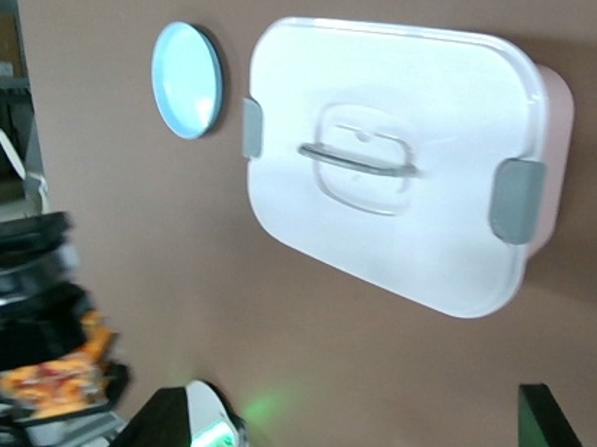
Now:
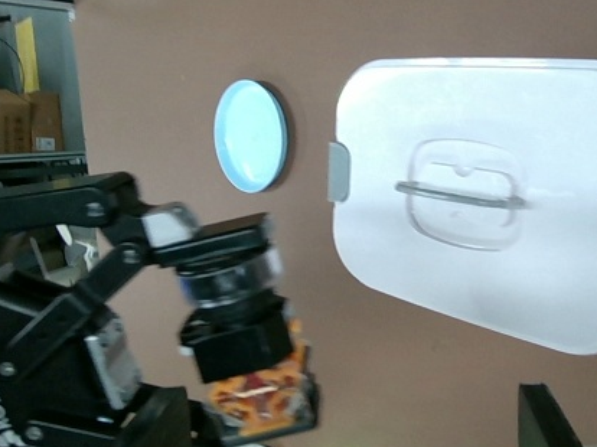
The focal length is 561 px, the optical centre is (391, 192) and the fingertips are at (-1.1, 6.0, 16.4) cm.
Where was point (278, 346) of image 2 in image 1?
[66, 339]
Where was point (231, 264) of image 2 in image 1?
[18, 264]
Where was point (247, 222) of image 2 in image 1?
[37, 224]
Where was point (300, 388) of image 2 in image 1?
[91, 377]
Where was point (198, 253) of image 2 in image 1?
out of view
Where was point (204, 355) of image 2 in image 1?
out of view
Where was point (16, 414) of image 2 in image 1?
out of view
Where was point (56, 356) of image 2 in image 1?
out of view
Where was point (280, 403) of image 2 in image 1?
[73, 389]
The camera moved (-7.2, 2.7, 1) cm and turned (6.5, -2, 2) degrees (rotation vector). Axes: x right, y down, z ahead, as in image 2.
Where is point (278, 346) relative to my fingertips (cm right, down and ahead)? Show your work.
Same point in image 1: (66, 339)
Lens distortion: small
Without the rotation = (66, 339) rotated by (-6.5, 2, -2) degrees = (86, 417)
Disparity in x = 86 - 278 = -192 px
Pixels from centre = 86 - 391 = -305 px
Depth = (focal length · move right - pixels from centre · move ahead) / disparity = (561 · (-7.2) - (-305) · 1) / (-192) = (-4039.2 - (-305)) / (-192) = -3734.2 / (-192) = 19.4 cm
Right of the camera = (x - centre x) · depth / focal length = (278 - 391) · 19.4 / 561 = -3.9 cm
Down from the camera = (y - centre y) · depth / focal length = (346 - 192) · 19.4 / 561 = 5.3 cm
Offset = (right, down, depth) - fingertips = (-3.9, 5.3, 19.4) - (-1.1, 6.0, 16.4) = (-2.8, -0.7, 3.0) cm
Between the fingers? no
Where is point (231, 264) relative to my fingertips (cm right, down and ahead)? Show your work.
Same point in image 1: (18, 264)
Lens distortion: small
Without the rotation = (18, 264) rotated by (-6.5, 2, -2) degrees = (42, 340)
Disparity in x = 42 - 231 = -189 px
Pixels from centre = 42 - 391 = -349 px
Depth = (focal length · move right - pixels from centre · move ahead) / disparity = (561 · (-7.2) - (-349) · 1) / (-189) = (-4039.2 - (-349)) / (-189) = -3690.2 / (-189) = 19.5 cm
Right of the camera = (x - centre x) · depth / focal length = (231 - 391) · 19.5 / 561 = -5.6 cm
Down from the camera = (y - centre y) · depth / focal length = (264 - 192) · 19.5 / 561 = 2.5 cm
Offset = (right, down, depth) - fingertips = (-5.6, 2.5, 19.5) - (-1.1, 6.0, 16.4) = (-4.5, -3.5, 3.1) cm
Between the fingers? no
